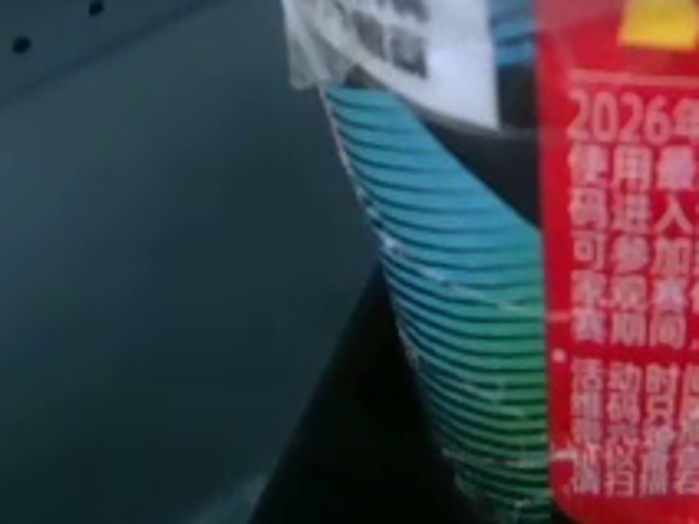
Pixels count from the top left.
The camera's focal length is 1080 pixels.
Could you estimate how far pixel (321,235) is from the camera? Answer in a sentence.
In camera coordinates, pixel (321,235) has a depth of 32.1 cm.

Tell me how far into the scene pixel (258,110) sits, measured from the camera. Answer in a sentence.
From where the picture was taken, pixel (258,110) is about 35.1 cm away.

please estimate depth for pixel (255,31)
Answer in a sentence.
The scene depth at pixel (255,31) is 37.4 cm.

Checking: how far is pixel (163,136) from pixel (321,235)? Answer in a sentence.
From pixel (163,136) to pixel (321,235) it is 6.3 cm.

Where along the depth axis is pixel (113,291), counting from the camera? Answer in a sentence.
The camera sees pixel (113,291) at a depth of 31.3 cm.

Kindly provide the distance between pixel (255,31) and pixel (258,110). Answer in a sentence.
A string stretched from pixel (255,31) to pixel (258,110) would measure 3.8 cm.

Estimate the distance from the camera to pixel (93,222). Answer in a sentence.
The range from the camera to pixel (93,222) is 32.8 cm.

